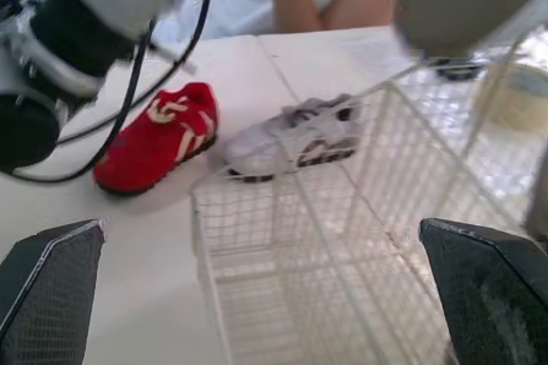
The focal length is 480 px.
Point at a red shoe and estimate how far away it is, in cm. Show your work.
Pixel: (152, 130)
Endpoints: (96, 181), (215, 97)
Span in pixels = √((215 − 96)² + (181 − 97)²) = 146 px
Physical span ≈ 15.7 cm
Depth = focal length × physical span / span in pixels = 480 × 15.7 / 146 = 51.6 cm
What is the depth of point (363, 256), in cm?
43.9
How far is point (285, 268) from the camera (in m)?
0.437
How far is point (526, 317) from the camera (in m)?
0.066
